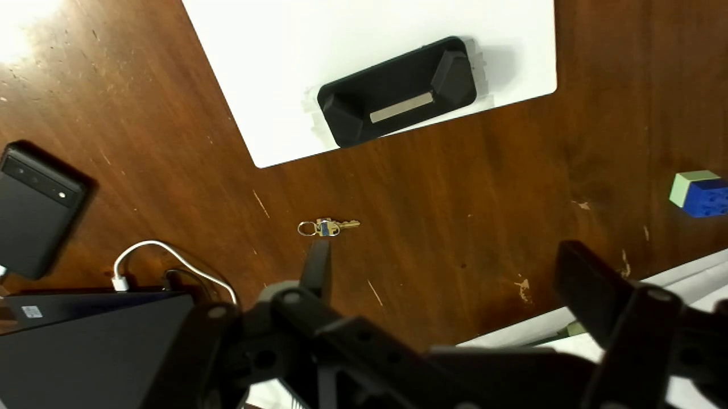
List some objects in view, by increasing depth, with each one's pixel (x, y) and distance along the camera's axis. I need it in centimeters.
- white board: [269, 60], 37.4 cm
- black smartphone: [42, 197], 43.1 cm
- light green toy block: [682, 181], 43.4 cm
- key with key ring: [322, 227], 46.6 cm
- white charging cable: [120, 283], 49.1 cm
- white board: [703, 282], 49.8 cm
- black laptop: [105, 354], 49.8 cm

